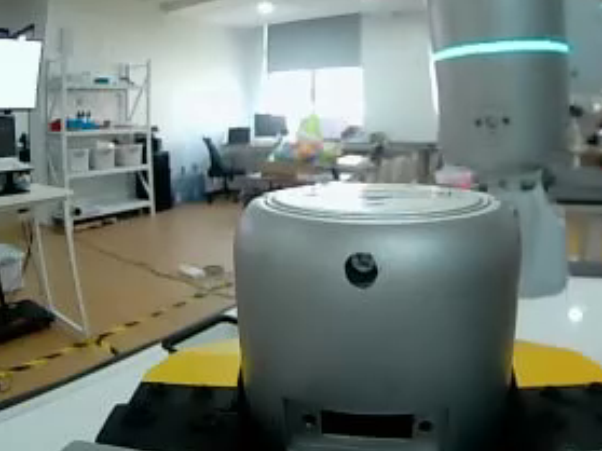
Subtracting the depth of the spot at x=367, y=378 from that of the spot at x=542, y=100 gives 0.18 meters.
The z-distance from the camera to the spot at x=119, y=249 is 3.73 meters.
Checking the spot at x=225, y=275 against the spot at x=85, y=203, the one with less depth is the spot at x=225, y=275.
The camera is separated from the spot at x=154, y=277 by 3.11 meters.
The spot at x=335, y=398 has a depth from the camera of 0.07 meters.
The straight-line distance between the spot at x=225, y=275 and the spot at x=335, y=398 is 3.17 meters.
